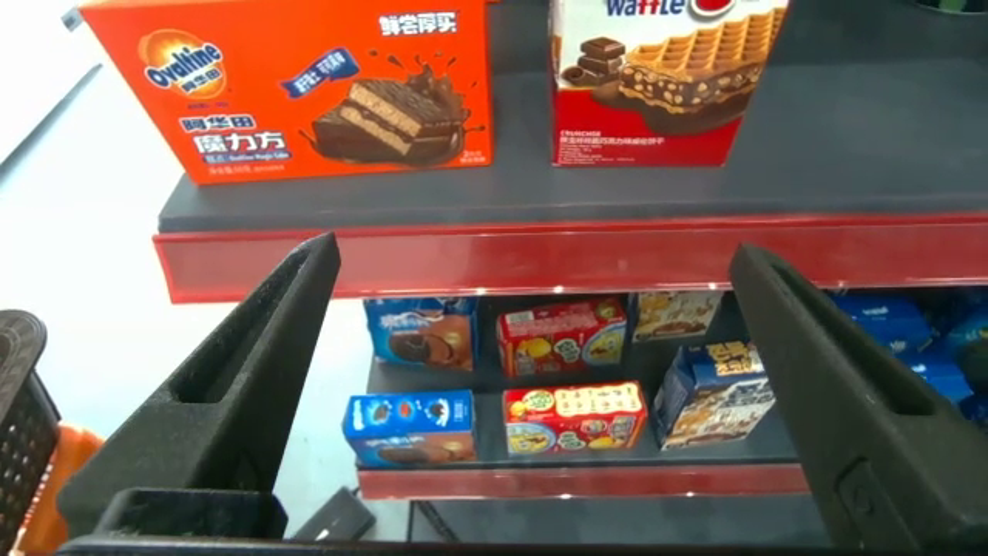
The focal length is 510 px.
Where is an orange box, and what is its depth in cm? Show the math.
Pixel: (294, 85)
Endpoints: (136, 92), (490, 92)
Size in pixels = 490 - 136 = 354 px
Physical size ≈ 16.0 cm
Distance = focal length × physical size / size in pixels = 510 × 16.0 / 354 = 23.1 cm
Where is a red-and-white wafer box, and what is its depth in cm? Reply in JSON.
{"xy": [664, 77], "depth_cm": 23.2}
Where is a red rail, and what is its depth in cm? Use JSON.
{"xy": [927, 254], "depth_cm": 25.9}
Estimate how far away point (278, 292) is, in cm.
10.5
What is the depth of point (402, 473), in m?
0.524
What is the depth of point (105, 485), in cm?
6.6
